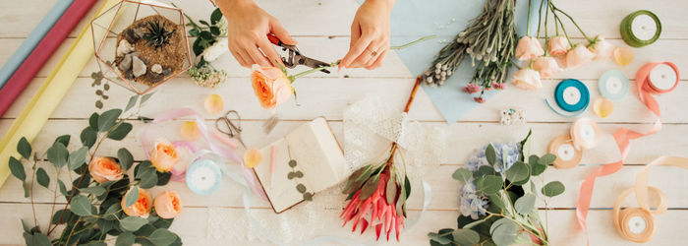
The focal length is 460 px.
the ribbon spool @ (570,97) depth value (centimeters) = 86
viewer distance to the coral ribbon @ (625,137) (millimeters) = 861
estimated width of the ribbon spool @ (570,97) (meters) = 0.07
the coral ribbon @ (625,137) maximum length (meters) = 0.34
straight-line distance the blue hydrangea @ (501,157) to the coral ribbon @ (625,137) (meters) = 0.26
